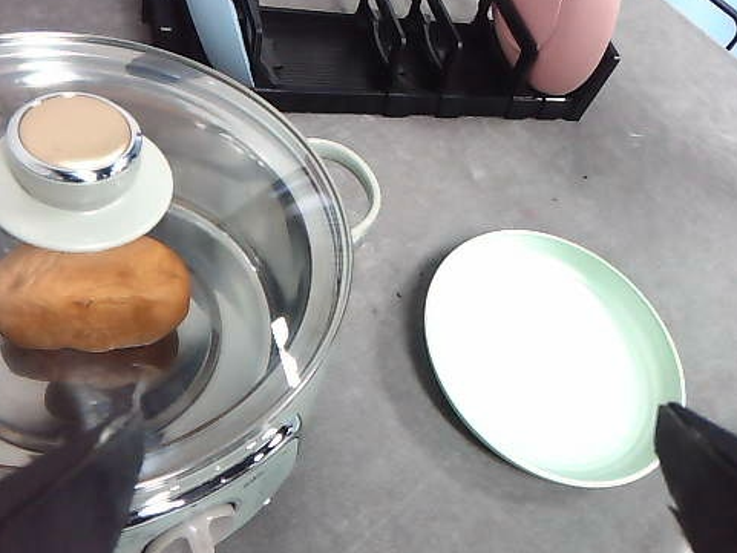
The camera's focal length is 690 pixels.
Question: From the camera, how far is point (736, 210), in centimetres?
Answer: Roughly 67.6 centimetres

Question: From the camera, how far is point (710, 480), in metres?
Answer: Roughly 0.095 metres

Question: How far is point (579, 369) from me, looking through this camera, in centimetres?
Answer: Roughly 51.4 centimetres

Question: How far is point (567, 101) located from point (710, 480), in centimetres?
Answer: Roughly 61.6 centimetres

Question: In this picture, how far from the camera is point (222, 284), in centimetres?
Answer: Roughly 43.2 centimetres

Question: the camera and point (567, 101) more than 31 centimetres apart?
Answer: Yes

